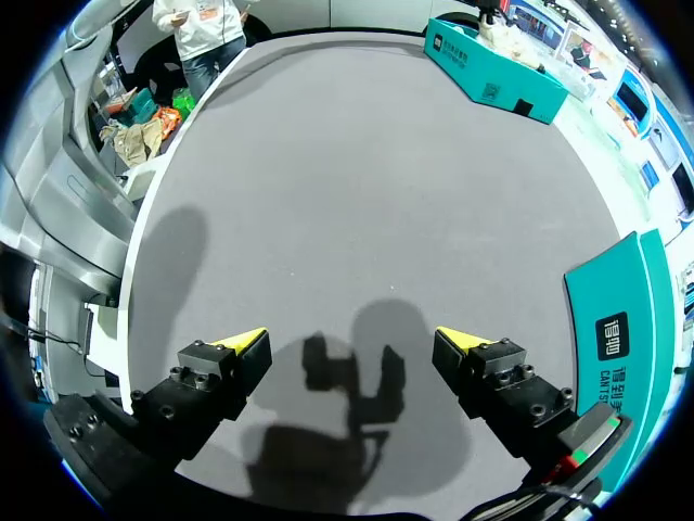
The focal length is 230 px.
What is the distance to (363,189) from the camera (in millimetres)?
267

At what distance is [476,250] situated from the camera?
0.776 ft

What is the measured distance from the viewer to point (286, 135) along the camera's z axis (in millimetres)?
311

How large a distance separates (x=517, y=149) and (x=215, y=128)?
1.880ft

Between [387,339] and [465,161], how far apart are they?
0.888ft

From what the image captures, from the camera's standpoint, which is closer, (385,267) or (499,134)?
(385,267)

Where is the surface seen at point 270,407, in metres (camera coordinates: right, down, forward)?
(-0.077, 0.149, 0.170)

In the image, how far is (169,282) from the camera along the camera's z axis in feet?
0.710

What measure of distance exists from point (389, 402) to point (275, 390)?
10.6cm

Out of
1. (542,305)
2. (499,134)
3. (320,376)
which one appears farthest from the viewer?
(499,134)

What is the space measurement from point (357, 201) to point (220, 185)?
191 mm

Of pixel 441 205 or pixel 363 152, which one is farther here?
pixel 363 152

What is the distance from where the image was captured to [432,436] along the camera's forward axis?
15.7 centimetres

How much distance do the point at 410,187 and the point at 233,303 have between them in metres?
0.241

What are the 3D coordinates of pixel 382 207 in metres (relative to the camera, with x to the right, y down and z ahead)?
(0.034, -0.047, 0.257)

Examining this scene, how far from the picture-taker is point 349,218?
0.821 feet

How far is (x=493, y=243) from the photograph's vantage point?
0.788 ft

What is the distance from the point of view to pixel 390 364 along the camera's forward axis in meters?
0.190

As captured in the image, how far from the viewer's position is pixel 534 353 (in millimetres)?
184

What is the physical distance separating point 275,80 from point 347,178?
14.54 inches

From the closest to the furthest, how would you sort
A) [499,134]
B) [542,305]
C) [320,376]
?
[320,376], [542,305], [499,134]

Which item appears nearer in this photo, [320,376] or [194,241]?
[320,376]

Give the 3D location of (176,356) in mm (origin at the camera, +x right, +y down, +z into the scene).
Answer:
(-197, 120, 182)
